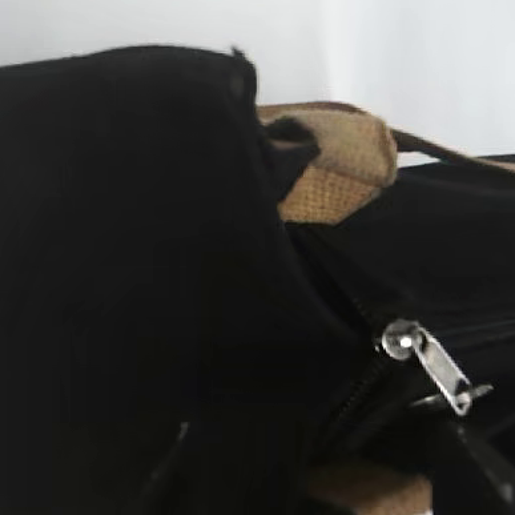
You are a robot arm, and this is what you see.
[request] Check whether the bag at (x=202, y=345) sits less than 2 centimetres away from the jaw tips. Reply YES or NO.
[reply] NO
